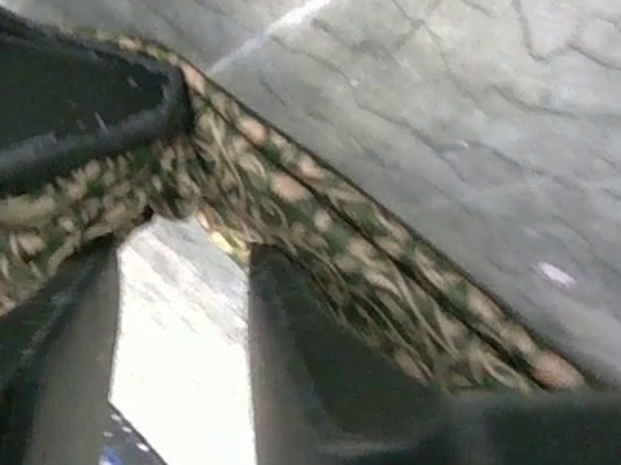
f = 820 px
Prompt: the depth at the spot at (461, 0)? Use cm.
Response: 9.8

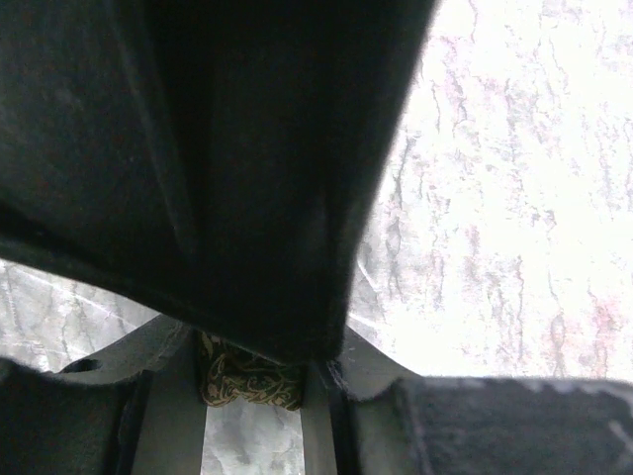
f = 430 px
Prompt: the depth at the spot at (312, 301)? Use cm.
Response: 6.9

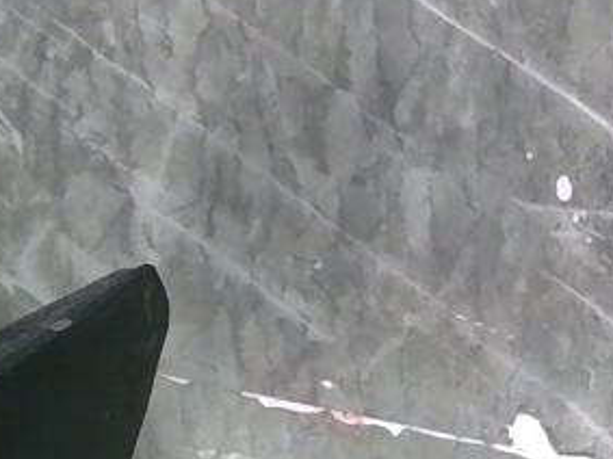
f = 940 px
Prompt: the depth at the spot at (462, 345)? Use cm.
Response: 29.3

